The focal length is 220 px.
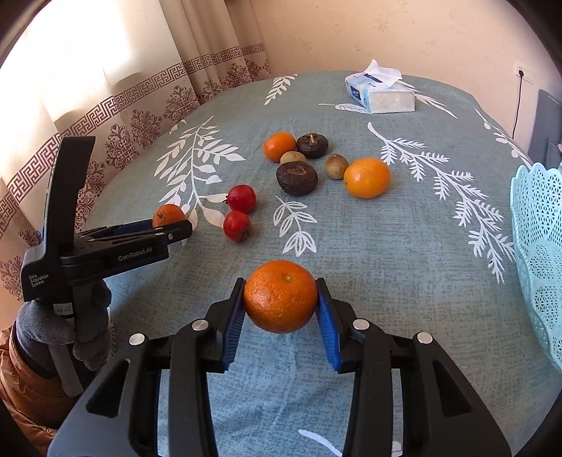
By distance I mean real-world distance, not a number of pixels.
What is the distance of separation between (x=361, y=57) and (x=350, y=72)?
0.61m

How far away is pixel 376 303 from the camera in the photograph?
12.9 centimetres

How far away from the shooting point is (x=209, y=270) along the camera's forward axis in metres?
0.18

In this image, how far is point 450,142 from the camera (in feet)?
0.70

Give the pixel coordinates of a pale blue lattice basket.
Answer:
[537, 246]

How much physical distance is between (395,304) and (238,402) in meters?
0.12

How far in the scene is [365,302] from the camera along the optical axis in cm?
13.1

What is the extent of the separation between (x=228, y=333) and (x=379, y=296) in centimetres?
10.4

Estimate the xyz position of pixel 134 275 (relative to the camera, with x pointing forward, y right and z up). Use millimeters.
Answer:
(194, -156, -48)

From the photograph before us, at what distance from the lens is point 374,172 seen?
17.1cm

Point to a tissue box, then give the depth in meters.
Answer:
(380,93), 0.267 meters

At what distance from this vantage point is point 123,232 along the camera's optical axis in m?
0.20

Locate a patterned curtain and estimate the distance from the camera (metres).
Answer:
(147, 116), 0.493 metres

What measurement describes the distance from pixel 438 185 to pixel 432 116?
0.20 m

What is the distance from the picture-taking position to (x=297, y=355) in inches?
4.64

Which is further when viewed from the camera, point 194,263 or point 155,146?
point 155,146

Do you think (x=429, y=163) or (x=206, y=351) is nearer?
(x=206, y=351)

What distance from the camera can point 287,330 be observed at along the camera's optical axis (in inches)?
3.97

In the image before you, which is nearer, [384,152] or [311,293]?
[311,293]

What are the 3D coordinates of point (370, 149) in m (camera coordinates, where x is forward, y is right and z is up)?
(0.236, 0.114, 0.099)
